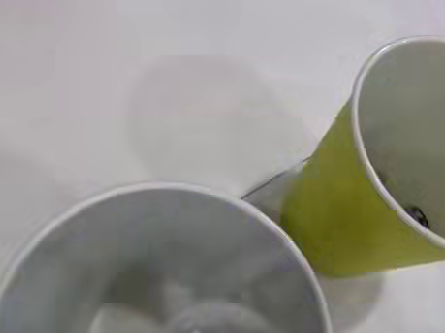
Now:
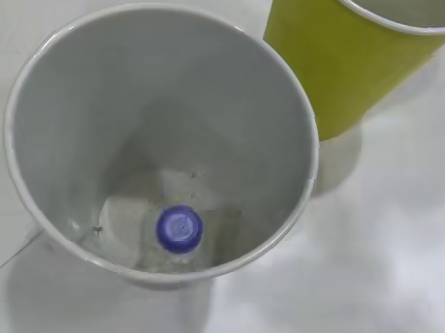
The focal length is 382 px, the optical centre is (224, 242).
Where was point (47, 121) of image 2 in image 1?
[45, 281]
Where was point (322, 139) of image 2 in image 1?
[342, 276]
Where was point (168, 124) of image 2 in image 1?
[181, 256]
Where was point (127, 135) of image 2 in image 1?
[137, 259]
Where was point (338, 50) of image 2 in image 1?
[376, 234]
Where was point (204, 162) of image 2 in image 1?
[212, 290]
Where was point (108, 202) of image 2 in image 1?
[104, 310]
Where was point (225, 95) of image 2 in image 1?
[245, 263]
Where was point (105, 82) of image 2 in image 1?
[119, 232]
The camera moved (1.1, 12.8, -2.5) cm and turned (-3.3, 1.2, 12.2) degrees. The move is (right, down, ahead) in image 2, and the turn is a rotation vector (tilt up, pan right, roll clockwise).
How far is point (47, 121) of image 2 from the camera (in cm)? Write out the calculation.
In image 1: (45, 281)
Lens distortion: small
Corrected for the turn = (45, 281) rotated by (3.3, -1.2, -12.2) degrees = (47, 297)
Shift in y = 297 - 121 = 176 px
Pixels from centre = 297 - 242 = 55 px
Depth = (focal length · move down - pixels from centre · move ahead) / shift = (382 · 12.8 - 55 · (-2.5)) / 176 = (4889.6 - (-137.5)) / 176 = 5027.1 / 176 = 28.6 cm
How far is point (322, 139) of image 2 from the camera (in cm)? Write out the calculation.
In image 1: (342, 276)
Lens distortion: small
Corrected for the turn = (342, 276) rotated by (3.3, -1.2, -12.2) degrees = (335, 229)
Shift in y = 229 - 139 = 90 px
Pixels from centre = 229 - 242 = -13 px
Depth = (focal length · move down - pixels from centre · move ahead) / shift = (382 · 12.8 - (-13) · (-2.5)) / 90 = (4889.6 - 32.5) / 90 = 4857.1 / 90 = 54.0 cm
